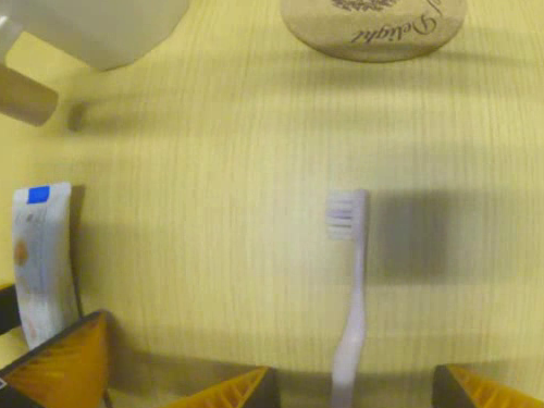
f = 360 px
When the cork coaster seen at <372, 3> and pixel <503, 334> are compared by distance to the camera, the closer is pixel <503, 334>.
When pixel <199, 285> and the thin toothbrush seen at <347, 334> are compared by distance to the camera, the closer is the thin toothbrush seen at <347, 334>.
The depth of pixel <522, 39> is 124 mm.
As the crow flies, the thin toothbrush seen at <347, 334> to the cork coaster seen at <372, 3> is 178 mm.
